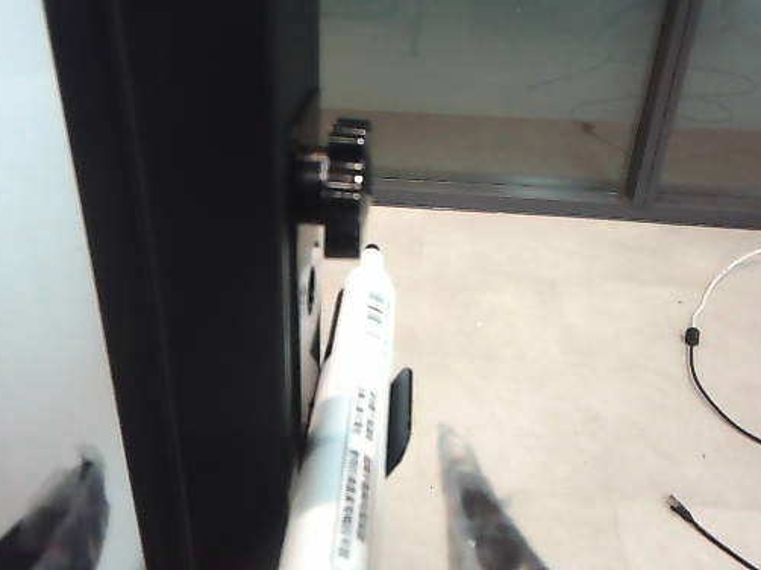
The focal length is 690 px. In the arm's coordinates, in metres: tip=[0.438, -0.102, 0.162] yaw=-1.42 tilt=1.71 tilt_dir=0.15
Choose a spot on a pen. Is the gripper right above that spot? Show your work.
Pen: at (353, 405)
Going straight down, the gripper lands at: (273, 539)
Gap right in the image ≈ 0.011 m
Gap up in the image ≈ 0.027 m
Image right, in the arm's axes = (cos(yaw), sin(yaw)) = (cos(-1.42), sin(-1.42)) = (0.150, -0.989)
Image up, in the arm's axes = (-sin(yaw), cos(yaw)) = (0.989, 0.150)
Move = gap right × image right + gap up × image up = 0.011 × (0.150, -0.989) + 0.027 × (0.989, 0.150) = (0.028, -0.007) m
Goal = tip + move = (0.438, -0.102) + (0.028, -0.007) = (0.466, -0.109) m
Length of the move = √(0.028² + (-0.007)²) = 0.029 m
Lined up (within 0.02 m)? 0.029 ≥ 0.02, so no
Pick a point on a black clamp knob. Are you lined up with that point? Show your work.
Black clamp knob: at (338, 167)
Going straight down, the gripper lands at: (273, 539)
Gap right in the image ≈ 0.007 m
Gap up in the image ≈ 0.020 m
Image right, in the arm's axes = (cos(yaw), sin(yaw)) = (cos(-1.42), sin(-1.42)) = (0.150, -0.989)
Image up, in the arm's axes = (-sin(yaw), cos(yaw)) = (0.989, 0.150)
Move = gap right × image right + gap up × image up = 0.007 × (0.150, -0.989) + 0.020 × (0.989, 0.150) = (0.021, -0.004) m
Goal = tip + move = (0.438, -0.102) + (0.021, -0.004) = (0.459, -0.106) m
Length of the move = √(0.021² + (-0.004)²) = 0.021 m
Lined up (within 0.02 m)? 0.021 ≥ 0.02, so no
